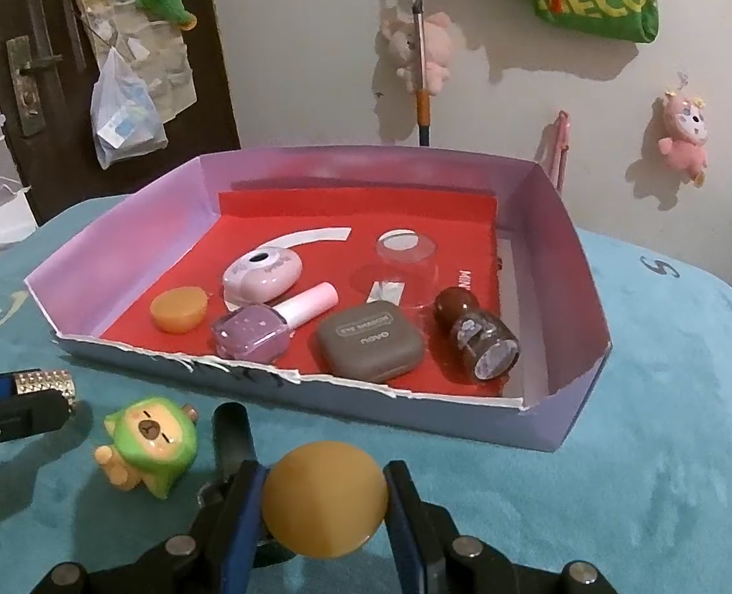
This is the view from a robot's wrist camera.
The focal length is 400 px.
1. How far apart are the yellow-orange ball seen at <324, 500> and the point at <456, 43> in real space, point to point? Measure in millimeters. Just the number.
1161
2. depth of the yellow-orange ball seen at <324, 500>
Measure in millimeters. Just the number.
99
3. Depth of the point at <617, 135> minus depth of the point at <616, 356>? Measure in millimeters. Just the number.
688
4. Compute the depth of the point at <277, 65> in camera coordinates. Measure in millimeters. Just the number.
1123
5. What depth does the camera see the point at <419, 424> at? Measure in millimeters. Just the number.
166
6. What's the range from the camera to the point at <456, 43>? Measure in millimeters. Just the number.
921
